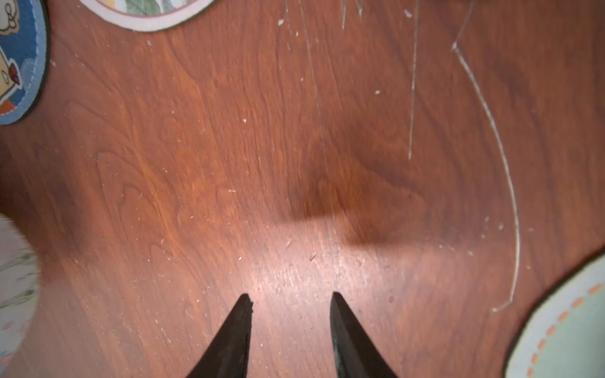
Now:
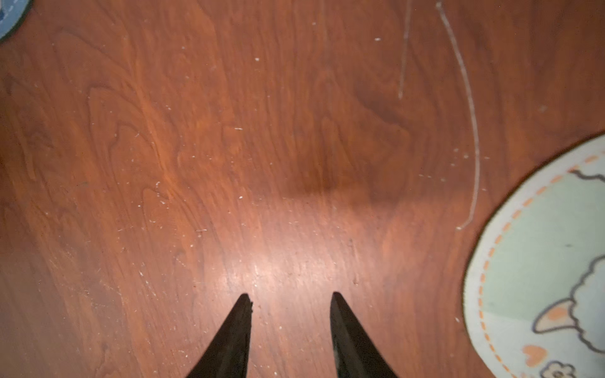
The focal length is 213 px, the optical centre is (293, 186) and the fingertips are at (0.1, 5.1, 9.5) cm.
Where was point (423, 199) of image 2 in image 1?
[445, 274]
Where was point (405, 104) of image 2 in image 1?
[417, 164]
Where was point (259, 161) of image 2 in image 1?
[255, 224]
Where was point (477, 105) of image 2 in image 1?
[514, 165]
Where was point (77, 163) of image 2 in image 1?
[95, 219]
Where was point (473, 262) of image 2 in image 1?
[516, 353]
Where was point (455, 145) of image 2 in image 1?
[485, 213]
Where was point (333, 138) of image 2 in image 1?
[332, 201]
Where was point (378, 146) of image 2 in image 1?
[386, 211]
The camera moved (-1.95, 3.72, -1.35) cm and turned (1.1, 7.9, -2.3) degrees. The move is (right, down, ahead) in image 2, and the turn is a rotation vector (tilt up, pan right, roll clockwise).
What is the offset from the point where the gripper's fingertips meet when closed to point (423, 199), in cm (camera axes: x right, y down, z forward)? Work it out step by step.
Same point in image 1: (445, 274)
Lens distortion: small
Corrected for the turn = (445, 274) rotated by (-1.1, -7.9, 2.3) degrees = (402, 277)
Shift in y = 277 - 199 = 78 px
Pixels from centre = 277 - 186 = 91 px
Depth = (focal length · move down - pixels from centre · move ahead) / shift = (213 · 3.72 - 91 · (-1.35)) / 78 = (792.36 - (-122.85)) / 78 = 915.21 / 78 = 11.7 cm
Right of the camera = (x - centre x) · depth / focal length = (423 - 293) · 11.7 / 213 = 7.1 cm
Down from the camera = (y - centre y) · depth / focal length = (199 - 186) · 11.7 / 213 = 0.7 cm
From the fingertips = (right, down, depth) - fingertips = (7.1, 0.7, 11.7) - (0.1, 5.1, 9.5) = (7.0, -4.4, 2.2) cm
Between the fingers? no
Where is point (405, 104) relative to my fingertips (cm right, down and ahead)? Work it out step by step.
Same point in image 1: (417, 164)
Lens distortion: small
Corrected for the turn = (417, 164) rotated by (-1.1, -7.9, 2.3) degrees = (381, 174)
Shift in y = 174 - 104 = 70 px
Pixels from centre = 174 - 186 = -12 px
Depth = (focal length · move down - pixels from centre · move ahead) / shift = (213 · 3.72 - (-12) · (-1.35)) / 70 = (792.36 - 16.2) / 70 = 776.16 / 70 = 11.1 cm
Right of the camera ≈ 5.9 cm
Down from the camera ≈ -4.0 cm
From the fingertips = (right, down, depth) - fingertips = (5.9, -4.0, 11.1) - (0.1, 5.1, 9.5) = (5.8, -9.1, 1.6) cm
Between the fingers? no
